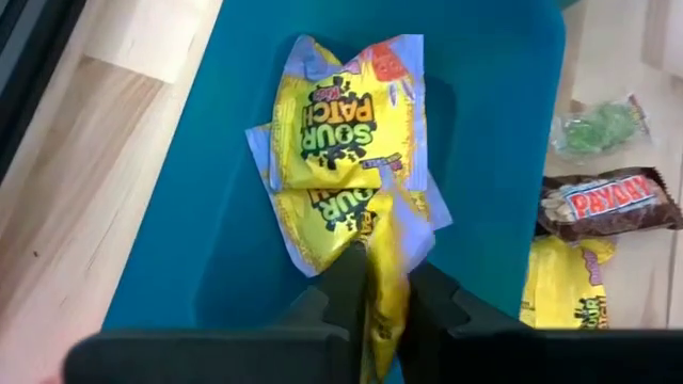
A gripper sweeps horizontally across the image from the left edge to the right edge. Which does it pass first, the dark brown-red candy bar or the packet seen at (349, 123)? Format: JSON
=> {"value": "the packet"}
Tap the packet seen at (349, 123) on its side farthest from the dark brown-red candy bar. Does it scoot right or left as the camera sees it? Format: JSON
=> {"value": "right"}
